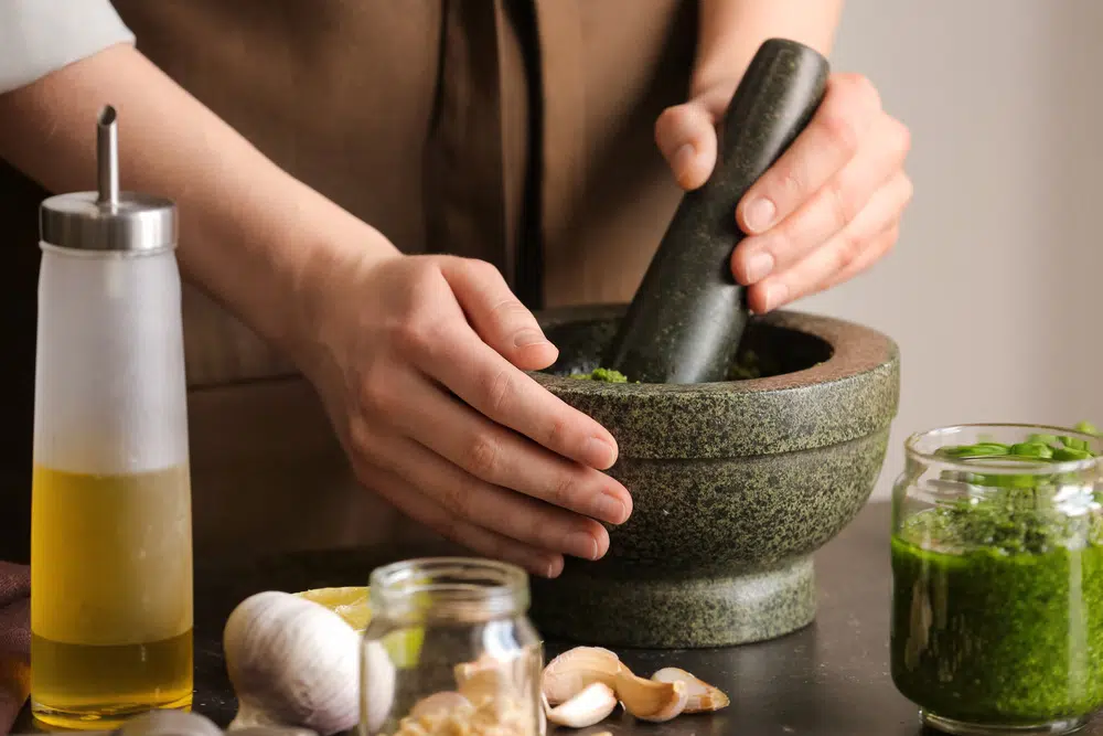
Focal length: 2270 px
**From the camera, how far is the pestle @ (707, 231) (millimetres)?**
Roughly 1019 millimetres

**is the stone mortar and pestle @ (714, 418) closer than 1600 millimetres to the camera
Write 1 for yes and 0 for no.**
1

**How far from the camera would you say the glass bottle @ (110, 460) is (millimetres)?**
Roughly 808 millimetres

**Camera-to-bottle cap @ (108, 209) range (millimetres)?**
Roughly 799 millimetres

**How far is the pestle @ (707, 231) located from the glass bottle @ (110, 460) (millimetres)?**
Roughly 324 millimetres

